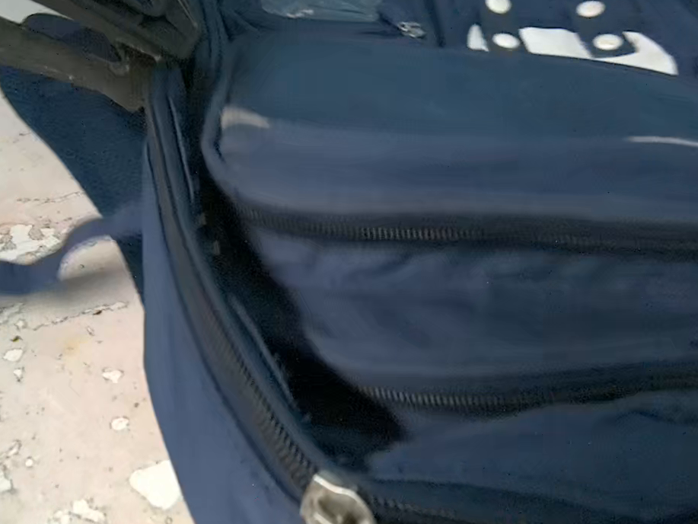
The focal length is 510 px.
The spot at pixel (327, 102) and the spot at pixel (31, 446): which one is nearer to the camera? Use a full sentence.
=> Between the spot at pixel (327, 102) and the spot at pixel (31, 446), the one closer to the camera is the spot at pixel (327, 102).
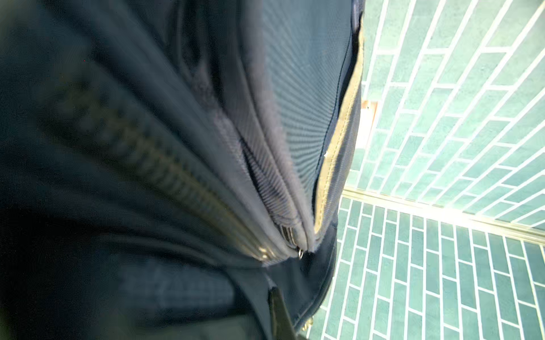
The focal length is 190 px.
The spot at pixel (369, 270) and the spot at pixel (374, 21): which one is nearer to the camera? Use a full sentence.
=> Between the spot at pixel (369, 270) and the spot at pixel (374, 21), the one closer to the camera is the spot at pixel (374, 21).
